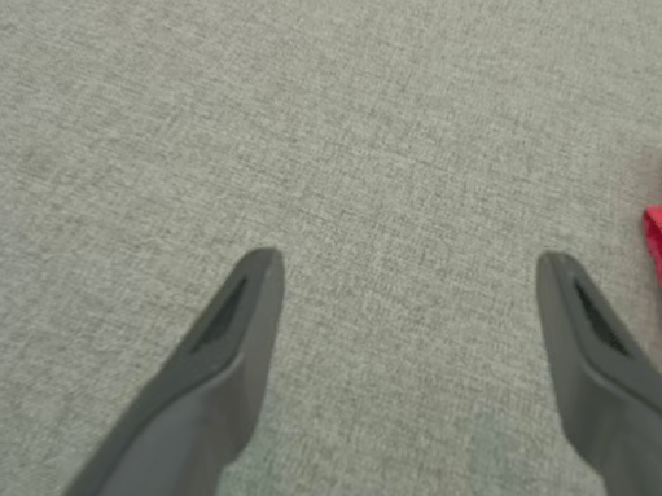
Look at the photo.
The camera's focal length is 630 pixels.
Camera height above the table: 12.8 cm
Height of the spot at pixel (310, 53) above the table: 0.0 cm
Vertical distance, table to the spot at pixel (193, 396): 5.3 cm
